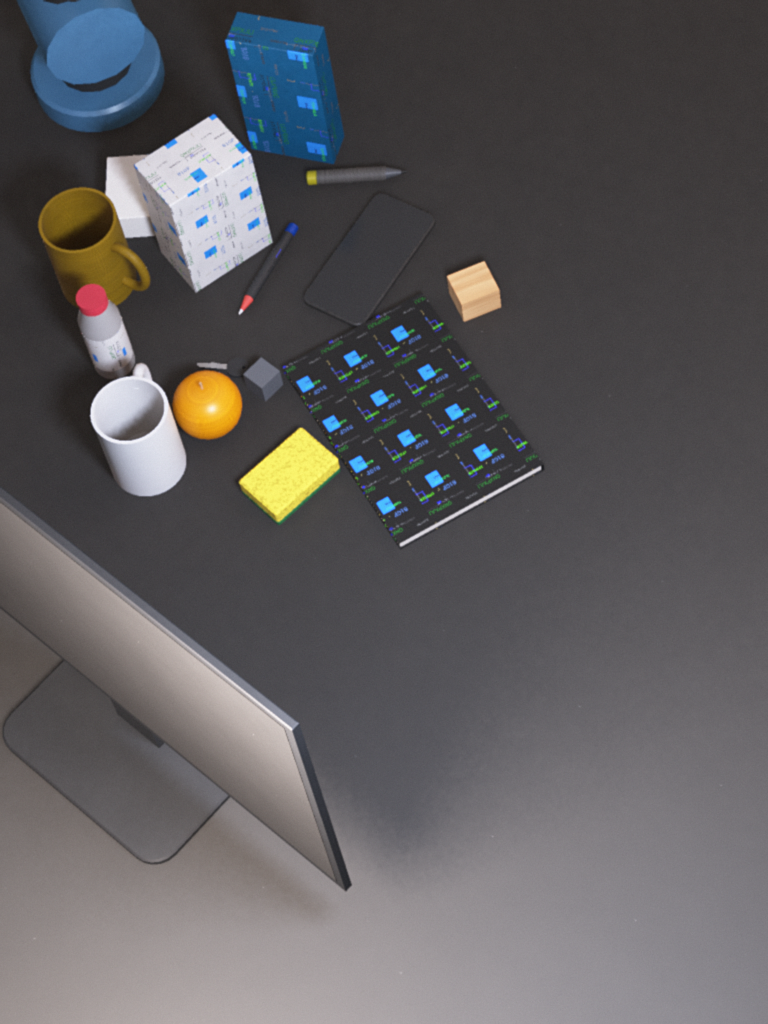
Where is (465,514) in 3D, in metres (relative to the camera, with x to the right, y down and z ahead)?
(0.080, 0.002, 2.390)

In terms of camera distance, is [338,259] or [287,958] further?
[338,259]

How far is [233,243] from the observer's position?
2.523 meters

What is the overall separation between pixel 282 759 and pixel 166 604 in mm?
505

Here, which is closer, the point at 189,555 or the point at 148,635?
the point at 148,635

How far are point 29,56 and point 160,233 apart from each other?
337mm

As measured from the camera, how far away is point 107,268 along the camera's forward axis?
8.176 ft

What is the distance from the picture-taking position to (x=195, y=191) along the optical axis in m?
2.419

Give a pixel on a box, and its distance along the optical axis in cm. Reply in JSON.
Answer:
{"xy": [204, 202], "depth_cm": 244.1}

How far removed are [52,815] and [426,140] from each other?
2.734ft

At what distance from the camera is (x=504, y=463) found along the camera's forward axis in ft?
7.869

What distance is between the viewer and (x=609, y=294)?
2.494m

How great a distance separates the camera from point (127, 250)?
246.7 cm

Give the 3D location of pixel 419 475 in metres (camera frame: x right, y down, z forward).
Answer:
(0.035, -0.036, 2.402)

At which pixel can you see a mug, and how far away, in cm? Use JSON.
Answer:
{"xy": [136, 420], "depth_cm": 244.6}

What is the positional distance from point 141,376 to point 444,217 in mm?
384

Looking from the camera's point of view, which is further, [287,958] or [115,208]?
[115,208]

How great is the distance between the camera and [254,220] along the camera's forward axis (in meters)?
2.517

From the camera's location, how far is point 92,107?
103.59 inches
